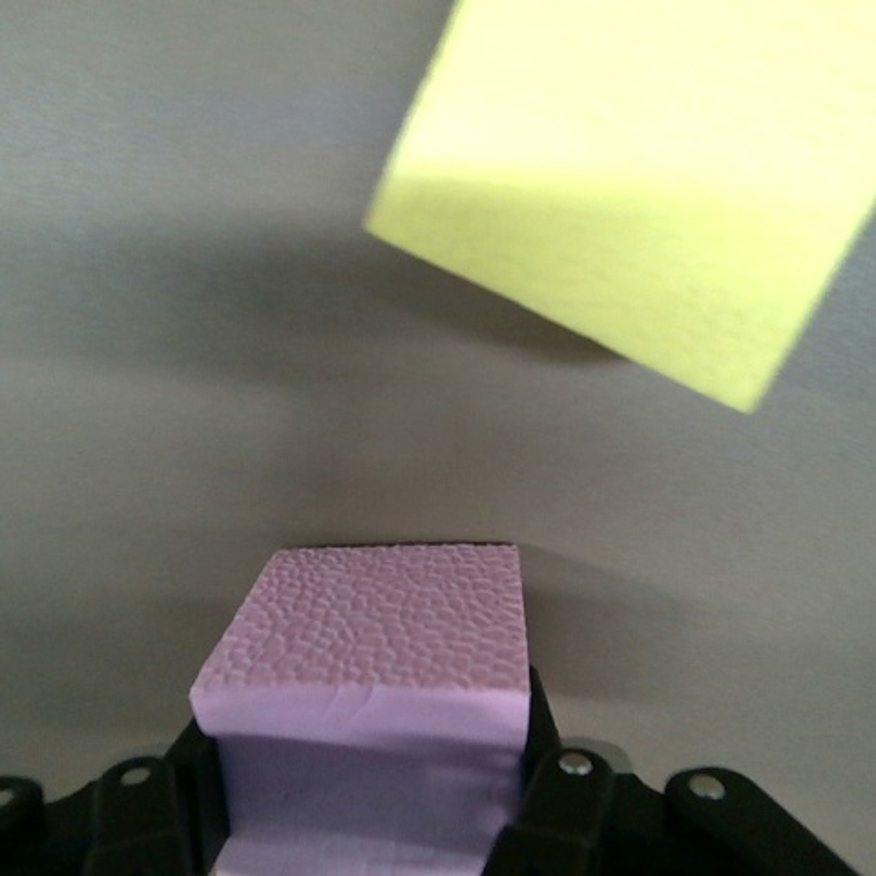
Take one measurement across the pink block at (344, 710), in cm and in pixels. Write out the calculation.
Actual size ~ 5.8 cm
Edges: (194, 712), (528, 708)
Size in the image = sqrt((528 - 194)**2 + (712 - 708)**2) = 334 px
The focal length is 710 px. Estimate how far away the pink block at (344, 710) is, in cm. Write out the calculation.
Depth = focal length * actual size / size in the image = 710 * 5.8 / 334 = 12.3 cm
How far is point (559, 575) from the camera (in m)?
0.172
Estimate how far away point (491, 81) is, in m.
0.096
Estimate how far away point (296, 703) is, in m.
0.122
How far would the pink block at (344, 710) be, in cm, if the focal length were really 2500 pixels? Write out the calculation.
Depth = focal length * actual size / size in the image = 2500 * 5.8 / 334 = 43.4 cm
